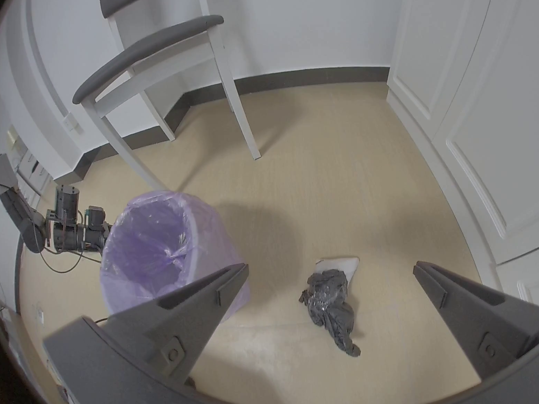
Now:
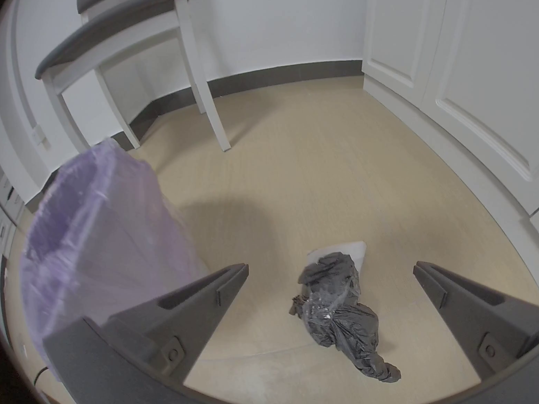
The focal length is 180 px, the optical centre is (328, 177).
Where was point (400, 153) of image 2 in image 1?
[406, 181]
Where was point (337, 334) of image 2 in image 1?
[327, 320]
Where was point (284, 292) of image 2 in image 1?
[296, 286]
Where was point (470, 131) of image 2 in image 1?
[468, 179]
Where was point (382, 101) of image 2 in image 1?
[401, 119]
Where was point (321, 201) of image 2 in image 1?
[331, 219]
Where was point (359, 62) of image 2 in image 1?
[386, 71]
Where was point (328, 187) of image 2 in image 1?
[339, 207]
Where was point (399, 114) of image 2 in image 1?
[414, 137]
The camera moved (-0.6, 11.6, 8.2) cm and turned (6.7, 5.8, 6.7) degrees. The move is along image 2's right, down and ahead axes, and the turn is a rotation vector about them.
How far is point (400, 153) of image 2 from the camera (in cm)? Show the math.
In image 1: (406, 181)
Lens distortion: small
Without the rotation = (406, 181) rotated by (-6.7, -5.8, -6.7) degrees = (387, 194)
Shift in y = 194 - 153 = 41 px
Pixels from centre = 194 - 177 = 17 px
Depth = (focal length · move down - pixels from centre · move ahead) / shift = (180 · 11.6 - 17 · 8.2) / 41 = (2088 - 139.4) / 41 = 1948.6 / 41 = 47.5 cm
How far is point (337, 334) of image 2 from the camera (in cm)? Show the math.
In image 1: (327, 320)
Lens distortion: too large to triangulate
Estimated depth ≈ 16.1 cm
